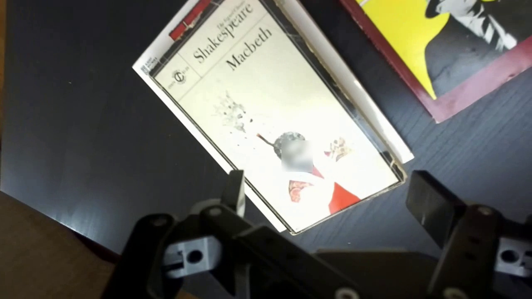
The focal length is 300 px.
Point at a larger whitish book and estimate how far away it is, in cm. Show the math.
Pixel: (231, 65)
Opposite edges: (216, 161), (337, 54)
Size in pixels = sqrt((337 - 216)^2 + (161 - 54)^2) = 162 px
True size: about 13.5 cm
Depth = focal length * true size / size in pixels = 300 * 13.5 / 162 = 25.0 cm
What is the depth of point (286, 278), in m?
0.08
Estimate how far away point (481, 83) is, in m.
0.20
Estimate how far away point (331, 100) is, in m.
0.23
